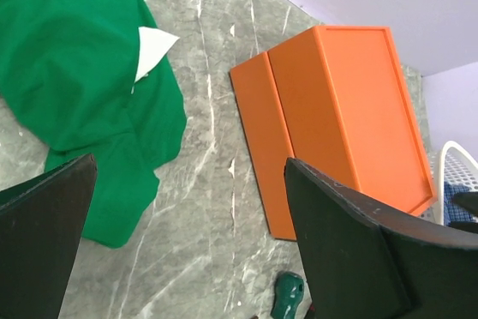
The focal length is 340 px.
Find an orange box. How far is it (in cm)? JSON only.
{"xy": [341, 113], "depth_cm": 33.7}
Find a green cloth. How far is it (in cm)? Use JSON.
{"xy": [41, 45], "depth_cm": 28.3}
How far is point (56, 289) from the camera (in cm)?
11.0
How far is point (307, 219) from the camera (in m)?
0.12
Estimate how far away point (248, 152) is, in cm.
45.3
